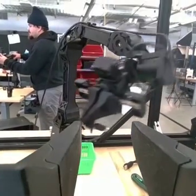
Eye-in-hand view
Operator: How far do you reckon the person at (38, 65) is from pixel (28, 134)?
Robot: about 81.0 cm
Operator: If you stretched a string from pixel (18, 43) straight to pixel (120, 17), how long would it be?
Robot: about 274.4 cm
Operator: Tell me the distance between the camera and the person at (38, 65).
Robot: about 144.4 cm
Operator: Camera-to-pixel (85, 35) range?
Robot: about 52.4 cm
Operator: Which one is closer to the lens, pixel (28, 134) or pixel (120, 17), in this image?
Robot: pixel (28, 134)
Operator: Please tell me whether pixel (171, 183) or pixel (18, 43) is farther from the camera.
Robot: pixel (18, 43)
